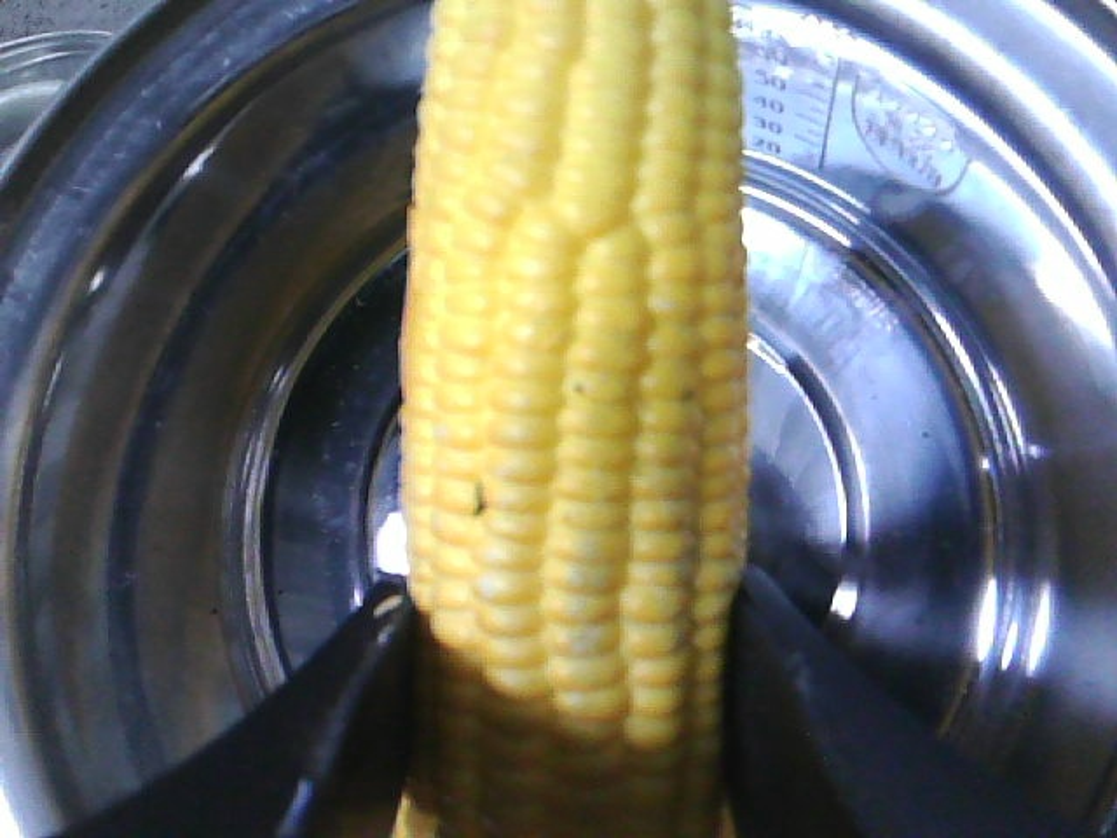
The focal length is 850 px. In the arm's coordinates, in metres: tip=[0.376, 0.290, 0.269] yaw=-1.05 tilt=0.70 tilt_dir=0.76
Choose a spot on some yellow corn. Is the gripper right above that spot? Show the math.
Yellow corn: pixel (568, 402)
Going straight down, the gripper lands at: (570, 632)
Gap right in the picture ~ 0.008 m
Gap up in the picture ~ 0.020 m
Picture right, in the arm's axes = (cos(yaw), sin(yaw)) = (cos(-1.05), sin(-1.05)) = (0.498, -0.867)
Picture up, in the arm's axes = (-sin(yaw), cos(yaw)) = (0.867, 0.498)
Move = gap right * picture right + gap up * picture up = 0.008 * (0.498, -0.867) + 0.020 * (0.867, 0.498) = (0.021, 0.003) m
Goal = tip + move = (0.376, 0.290) + (0.021, 0.003) = (0.397, 0.293) m
Distance to move = sqrt(0.021**2 + 0.003**2) = 0.021 m
Lined up (within 0.02 m)? 0.021 >= 0.02, so no
